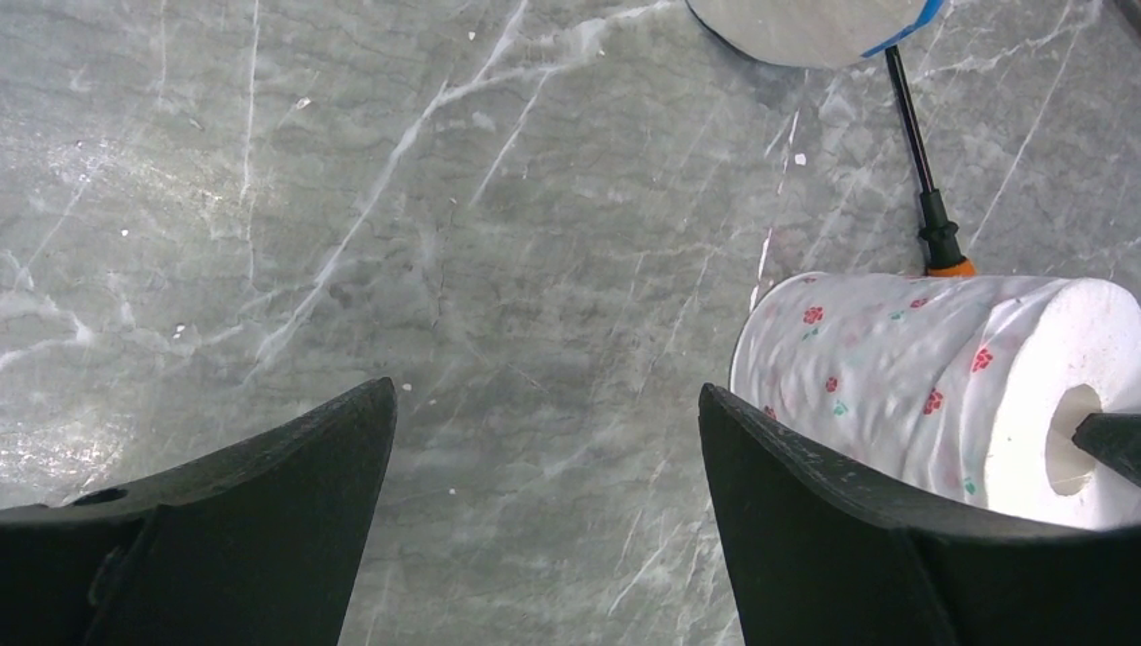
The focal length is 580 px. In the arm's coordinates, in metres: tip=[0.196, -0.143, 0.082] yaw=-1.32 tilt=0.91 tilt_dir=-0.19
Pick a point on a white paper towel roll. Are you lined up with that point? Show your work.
White paper towel roll: pixel (941, 376)
Going straight down, the gripper lands at: (456, 357)
Gap right in the image ≈ 0.129 m
Gap up in the image ≈ -0.001 m
Image right, in the arm's axes = (cos(yaw), sin(yaw)) = (cos(-1.32), sin(-1.32)) = (0.248, -0.969)
Image up, in the arm's axes = (-sin(yaw), cos(yaw)) = (0.969, 0.248)
Move = gap right * image right + gap up * image up = 0.129 * (0.248, -0.969) + (-0.001) * (0.969, 0.248) = (0.031, -0.125) m
New position = tip + move = (0.196, -0.143) + (0.031, -0.125) = (0.227, -0.268) m
Distance to move = sqrt(0.031^2 + (-0.125)^2) = 0.129 m
Lined up (within 0.02 m)? 0.129 >= 0.02, so no
